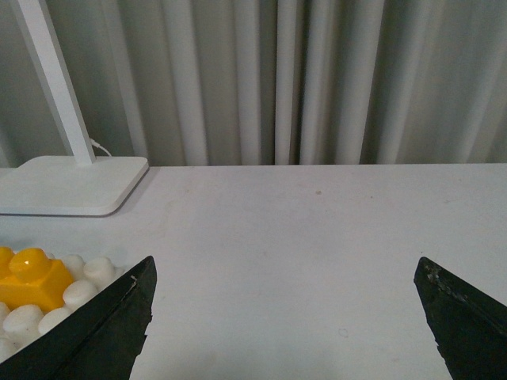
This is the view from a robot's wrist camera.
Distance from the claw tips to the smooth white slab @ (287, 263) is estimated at 0.246 m.
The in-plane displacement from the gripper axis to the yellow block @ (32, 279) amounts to 0.187 m left and 0.117 m down.
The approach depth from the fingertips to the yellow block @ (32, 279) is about 0.108 m.
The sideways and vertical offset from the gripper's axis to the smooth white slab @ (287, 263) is 0.028 m right and 0.165 m down.
